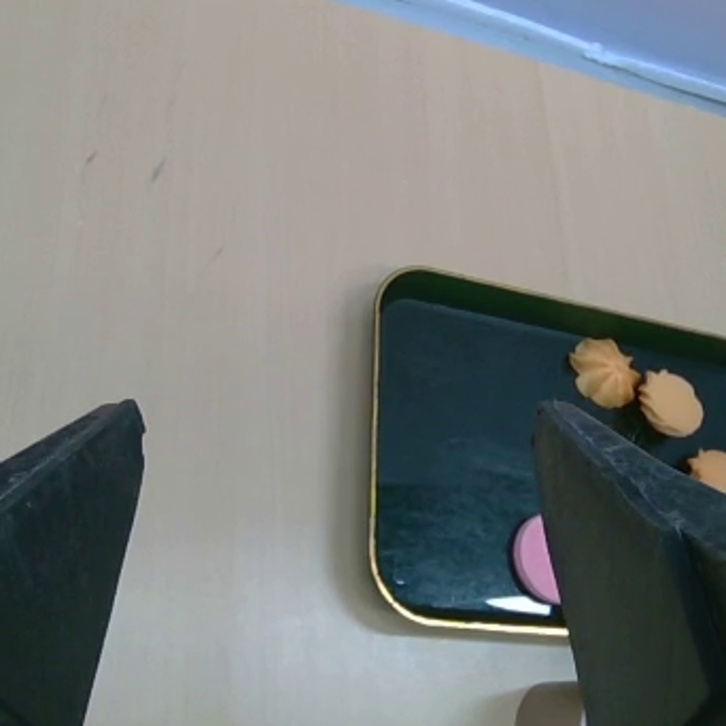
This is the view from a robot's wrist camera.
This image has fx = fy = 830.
In the gripper's forward direction, the gap from the tips to the black tray seen at [459, 463] measures thirteen centimetres.
The sideways correction needed to align the end effector with the black tray seen at [459, 463] is five centimetres right.
